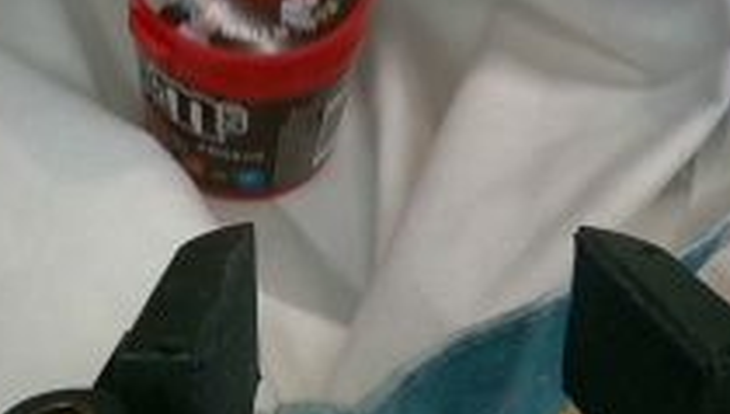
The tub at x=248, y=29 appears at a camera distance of 18.2cm.
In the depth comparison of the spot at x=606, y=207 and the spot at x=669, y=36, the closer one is the spot at x=606, y=207.
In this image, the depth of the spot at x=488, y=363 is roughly 10.4cm.
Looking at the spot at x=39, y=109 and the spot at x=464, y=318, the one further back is the spot at x=39, y=109.
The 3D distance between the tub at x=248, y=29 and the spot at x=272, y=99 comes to 2.0cm.
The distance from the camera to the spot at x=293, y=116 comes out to 20.6cm.
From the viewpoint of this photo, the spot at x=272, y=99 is 19.5cm away.
